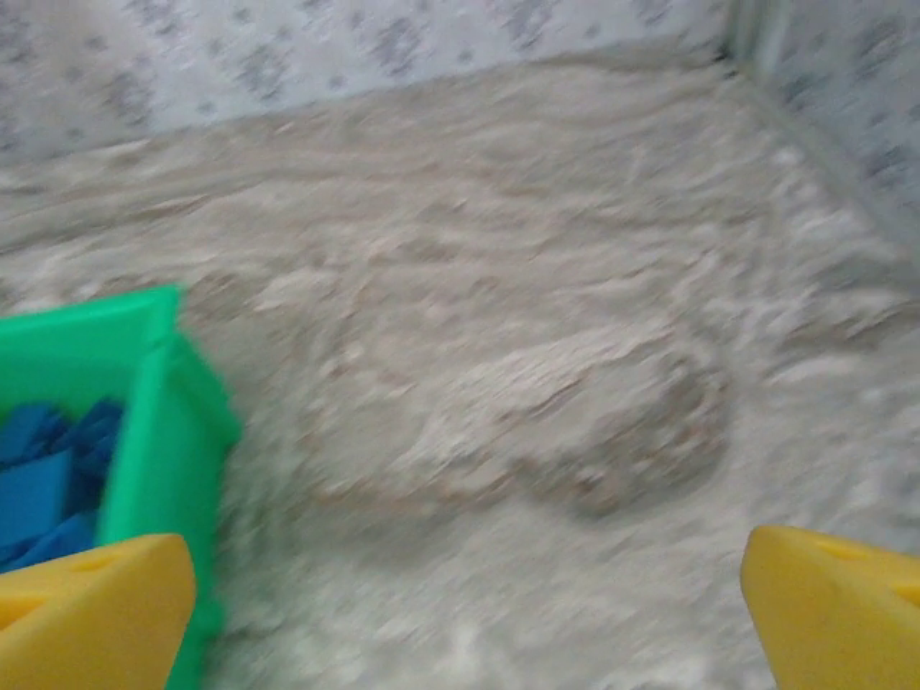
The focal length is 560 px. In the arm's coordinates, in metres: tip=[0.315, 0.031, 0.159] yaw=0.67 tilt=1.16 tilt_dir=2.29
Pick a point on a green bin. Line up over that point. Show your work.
Green bin: at (120, 348)
Where the gripper would land: below the picture
Error right in the picture ≈ -0.166 m
Error up in the picture ≈ 0.133 m
Picture right, in the arm's axes = (cos(yaw), sin(yaw)) = (cos(0.67), sin(0.67)) = (0.784, 0.621)
Picture up, in the arm's axes = (-sin(yaw), cos(yaw)) = (-0.621, 0.784)
Move = error right · picture right + error up · picture up = -0.166 · (0.784, 0.621) + 0.133 · (-0.621, 0.784) = (-0.213, 0.001) m
Target = tip + move = (0.315, 0.031) + (-0.213, 0.001) = (0.102, 0.032) m
Length of the move = √((-0.213)² + 0.001²) = 0.213 m
Lined up to begin with (within 0.02 m)? 0.213 ≥ 0.02, so no
